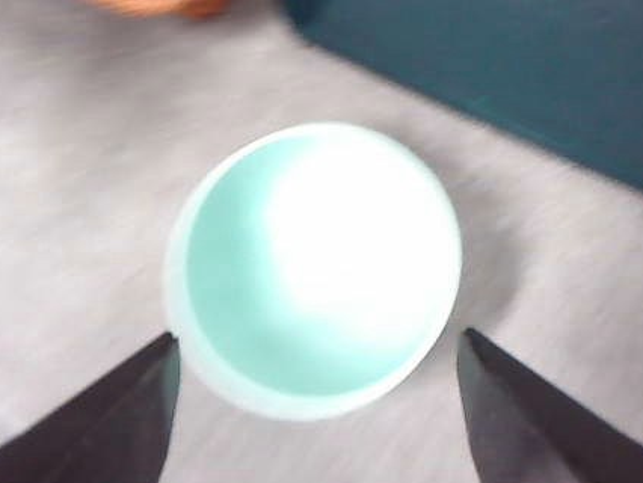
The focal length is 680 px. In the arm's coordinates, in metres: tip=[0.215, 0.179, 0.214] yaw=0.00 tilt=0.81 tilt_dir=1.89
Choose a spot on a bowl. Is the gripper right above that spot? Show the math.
Bowl: at (311, 267)
Spot straight below the gripper: (452, 421)
Error right in the image ≈ -0.059 m
Error up in the image ≈ 0.069 m
Image right, in the arm's axes = (cos(yaw), sin(yaw)) = (cos(0.00), sin(0.00)) = (1.000, 0.000)
Image up, in the arm's axes = (-sin(yaw), cos(yaw)) = (0.000, 1.000)
Move = error right * image right + error up * image up = -0.059 * (1.000, 0.000) + 0.069 * (0.000, 1.000) = (-0.059, 0.069) m
New position = tip + move = (0.215, 0.179) + (-0.059, 0.069) = (0.156, 0.248) m
Distance to move = sqrt((-0.059)^2 + 0.069^2) = 0.091 m
Lined up (within 0.02 m)? 0.091 >= 0.02, so no
